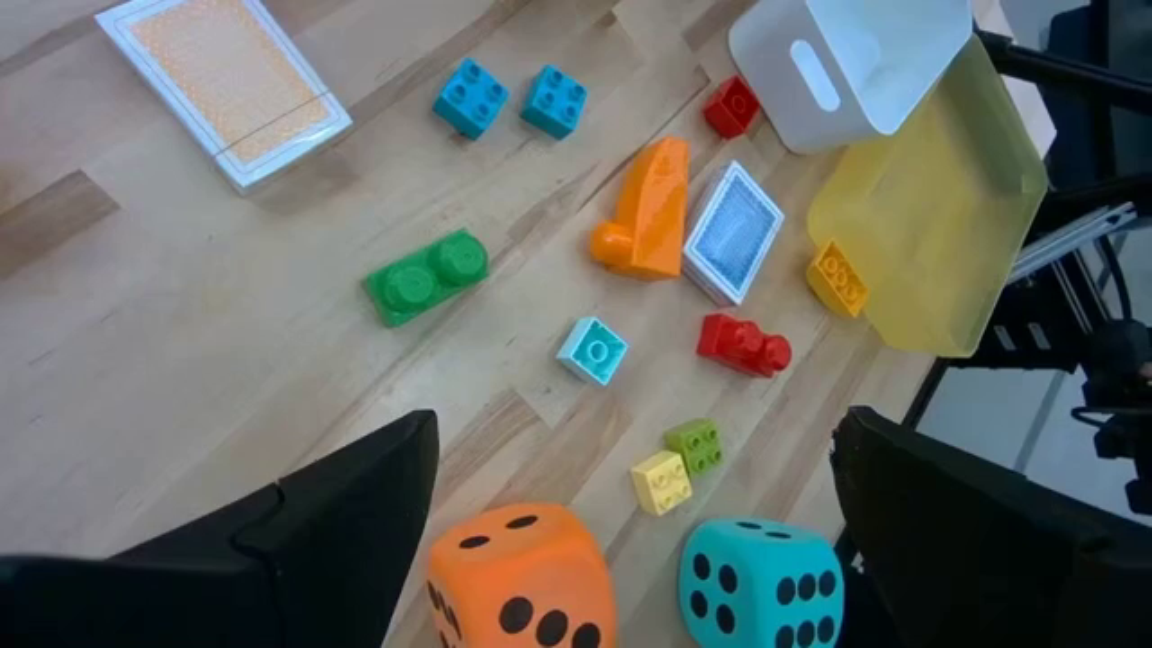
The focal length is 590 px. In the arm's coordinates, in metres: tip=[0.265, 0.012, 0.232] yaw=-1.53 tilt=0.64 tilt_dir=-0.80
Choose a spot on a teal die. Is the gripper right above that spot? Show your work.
Teal die: pixel (762, 578)
Spot straight below the gripper: (385, 386)
Offset right in the picture ≈ 0.210 m
Offset up in the picture ≈ -0.119 m
Picture right, in the arm's axes = (cos(yaw), sin(yaw)) = (cos(-1.53), sin(-1.53)) = (0.041, -0.999)
Picture up, in the arm's axes = (-sin(yaw), cos(yaw)) = (0.999, 0.041)
Move = offset right * picture right + offset up * picture up = 0.210 * (0.041, -0.999) + (-0.119) * (0.999, 0.041) = (-0.110, -0.215) m
Target = tip + move = (0.265, 0.012) + (-0.110, -0.215) = (0.155, -0.203) m
Distance to move = sqrt((-0.110)^2 + (-0.215)^2) = 0.242 m
Lined up (within 0.02 m)? 0.242 >= 0.02, so no
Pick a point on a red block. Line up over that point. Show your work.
Red block: pixel (738, 344)
Spot straight below the gripper: (385, 386)
Offset right in the picture ≈ 0.235 m
Offset up in the picture ≈ 0.026 m
Picture right, in the arm's axes = (cos(yaw), sin(yaw)) = (cos(-1.53), sin(-1.53)) = (0.041, -0.999)
Picture up, in the arm's axes = (-sin(yaw), cos(yaw)) = (0.999, 0.041)
Move = offset right * picture right + offset up * picture up = 0.235 * (0.041, -0.999) + 0.026 * (0.999, 0.041) = (0.036, -0.234) m
Target = tip + move = (0.265, 0.012) + (0.036, -0.234) = (0.301, -0.222) m
Distance to move = sqrt(0.036^2 + (-0.234)^2) = 0.237 m
Lined up before moving (within 0.02 m)? 0.237 >= 0.02, so no
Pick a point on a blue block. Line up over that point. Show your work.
Blue block: pixel (474, 96)
Spot straight below the gripper: (385, 386)
Offset right in the picture ≈ 0.043 m
Offset up in the picture ≈ 0.168 m
Picture right, in the arm's axes = (cos(yaw), sin(yaw)) = (cos(-1.53), sin(-1.53)) = (0.041, -0.999)
Picture up, in the arm's axes = (-sin(yaw), cos(yaw)) = (0.999, 0.041)
Move = offset right * picture right + offset up * picture up = 0.043 * (0.041, -0.999) + 0.168 * (0.999, 0.041) = (0.170, -0.036) m
Target = tip + move = (0.265, 0.012) + (0.170, -0.036) = (0.435, -0.024) m
Distance to move = sqrt(0.170^2 + (-0.036)^2) = 0.174 m
Lined up before moving (within 0.02 m)? 0.174 >= 0.02, so no
